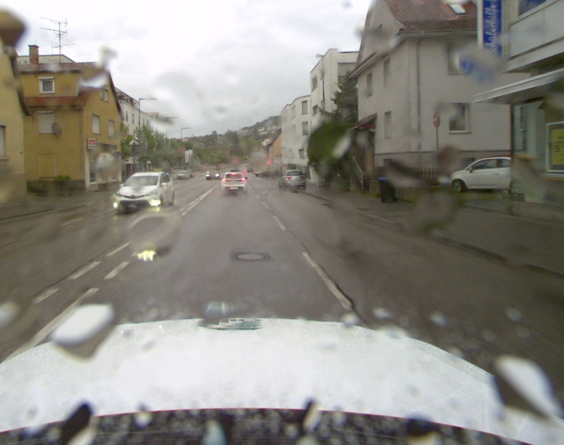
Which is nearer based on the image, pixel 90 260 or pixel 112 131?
pixel 90 260

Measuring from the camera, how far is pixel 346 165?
25623mm

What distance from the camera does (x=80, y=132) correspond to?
26.1m

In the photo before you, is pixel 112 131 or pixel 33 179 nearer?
pixel 33 179

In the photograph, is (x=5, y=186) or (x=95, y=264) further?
(x=5, y=186)

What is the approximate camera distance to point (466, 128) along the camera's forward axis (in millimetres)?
20191

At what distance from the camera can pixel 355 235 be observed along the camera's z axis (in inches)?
381

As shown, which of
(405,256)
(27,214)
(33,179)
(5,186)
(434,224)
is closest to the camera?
(405,256)

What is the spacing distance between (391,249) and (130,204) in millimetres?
10599

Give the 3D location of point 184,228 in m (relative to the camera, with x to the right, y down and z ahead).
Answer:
(-2.74, 0.16, 10.61)

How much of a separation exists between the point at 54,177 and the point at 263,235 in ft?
78.0

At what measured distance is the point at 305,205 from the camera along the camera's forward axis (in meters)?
18.0

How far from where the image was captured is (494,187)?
17.4 meters

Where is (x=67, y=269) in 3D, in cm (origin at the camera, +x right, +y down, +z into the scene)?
(-345, 74, 598)

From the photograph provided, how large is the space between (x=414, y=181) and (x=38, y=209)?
15769 mm

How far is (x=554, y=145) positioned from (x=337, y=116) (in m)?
19.4

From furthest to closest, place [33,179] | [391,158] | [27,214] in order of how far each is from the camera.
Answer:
[33,179] → [391,158] → [27,214]

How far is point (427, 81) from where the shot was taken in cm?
1927

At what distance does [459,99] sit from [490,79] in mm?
1676

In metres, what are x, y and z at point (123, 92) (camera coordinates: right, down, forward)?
(-29.40, -23.42, 66.48)

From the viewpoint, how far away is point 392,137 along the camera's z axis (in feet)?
71.4

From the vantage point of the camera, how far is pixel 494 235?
364 inches

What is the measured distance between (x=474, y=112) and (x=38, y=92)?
2738cm
